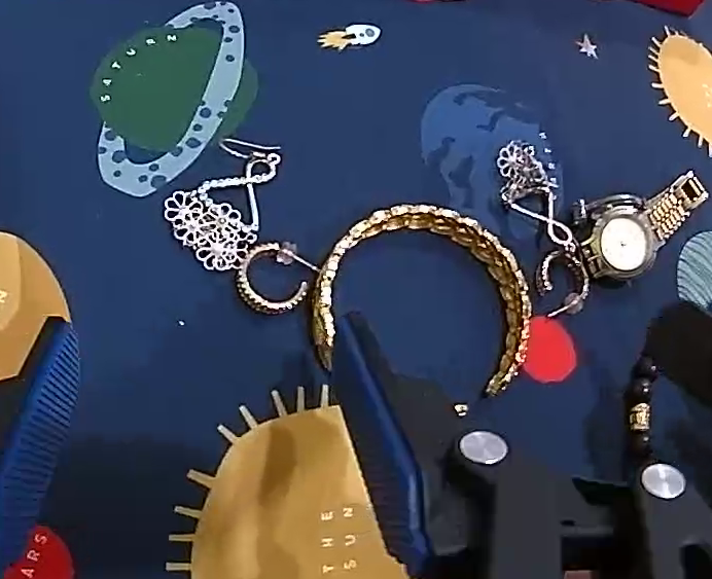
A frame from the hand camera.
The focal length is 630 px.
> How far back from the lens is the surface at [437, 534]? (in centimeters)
Estimated at 7.7 cm.
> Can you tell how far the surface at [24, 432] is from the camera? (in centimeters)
Depth: 8.2 cm.
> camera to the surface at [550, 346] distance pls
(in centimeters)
The surface at [550, 346] sits about 17.3 cm away.
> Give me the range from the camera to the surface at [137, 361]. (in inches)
The camera is 5.4 in from the surface at [137, 361].
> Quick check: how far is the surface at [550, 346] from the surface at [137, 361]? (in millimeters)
That's roughly 110 mm.
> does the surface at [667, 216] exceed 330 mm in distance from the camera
No
